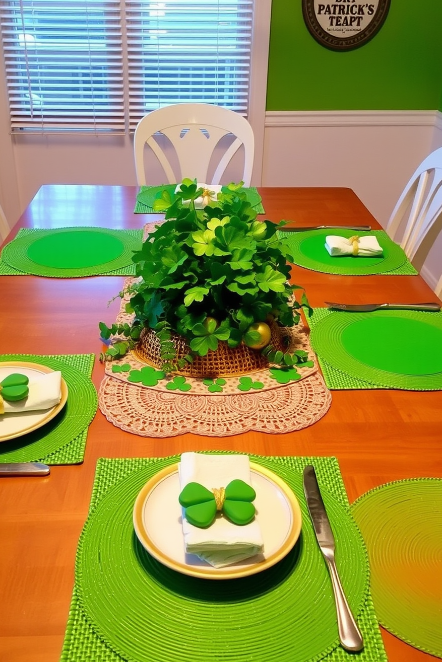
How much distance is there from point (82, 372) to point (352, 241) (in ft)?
2.71

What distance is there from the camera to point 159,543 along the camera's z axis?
28.8 inches

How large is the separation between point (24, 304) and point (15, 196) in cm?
204

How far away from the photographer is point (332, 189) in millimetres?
2182

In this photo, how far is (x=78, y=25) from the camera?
9.47 feet

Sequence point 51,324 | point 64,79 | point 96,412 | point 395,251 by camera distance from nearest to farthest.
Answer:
1. point 96,412
2. point 51,324
3. point 395,251
4. point 64,79

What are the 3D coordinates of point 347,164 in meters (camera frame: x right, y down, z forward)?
(0.64, -0.85, 3.21)

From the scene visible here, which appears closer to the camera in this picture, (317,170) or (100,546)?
(100,546)

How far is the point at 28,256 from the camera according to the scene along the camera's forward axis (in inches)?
61.7

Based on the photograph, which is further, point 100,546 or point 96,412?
point 96,412

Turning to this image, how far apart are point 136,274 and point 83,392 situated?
0.83 ft

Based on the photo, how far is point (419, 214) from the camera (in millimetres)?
1973

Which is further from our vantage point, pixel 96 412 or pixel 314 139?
pixel 314 139

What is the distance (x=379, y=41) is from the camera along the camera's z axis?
2.93 m

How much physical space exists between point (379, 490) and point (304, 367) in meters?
0.33

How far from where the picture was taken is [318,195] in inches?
83.0

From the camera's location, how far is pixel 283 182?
324 cm

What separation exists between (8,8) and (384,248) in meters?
2.19

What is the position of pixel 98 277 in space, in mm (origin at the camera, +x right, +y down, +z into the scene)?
(-289, -126, 1480)

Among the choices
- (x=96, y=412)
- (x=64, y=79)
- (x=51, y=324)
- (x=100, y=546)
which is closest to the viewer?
(x=100, y=546)

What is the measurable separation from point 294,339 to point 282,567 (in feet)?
1.86

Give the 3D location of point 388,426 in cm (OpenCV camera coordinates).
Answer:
(26, 15, 100)

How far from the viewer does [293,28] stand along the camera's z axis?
2887 mm
